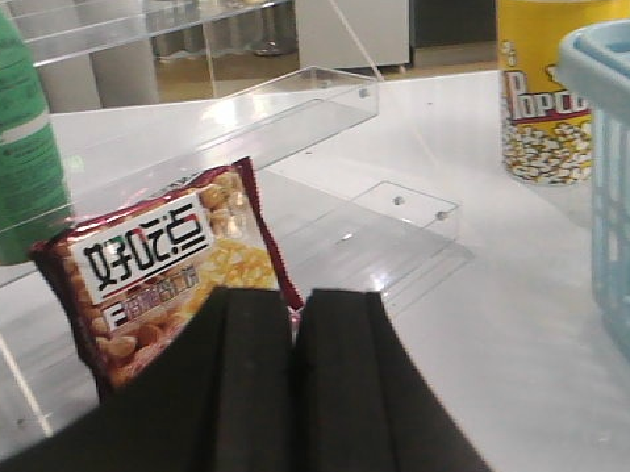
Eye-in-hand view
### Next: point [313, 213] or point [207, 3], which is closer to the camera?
Point [207, 3]

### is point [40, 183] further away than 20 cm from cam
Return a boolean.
True

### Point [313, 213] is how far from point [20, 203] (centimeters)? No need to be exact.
30 cm

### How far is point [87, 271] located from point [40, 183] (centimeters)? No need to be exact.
6 cm

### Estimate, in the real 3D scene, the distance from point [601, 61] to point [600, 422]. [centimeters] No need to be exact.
20 cm

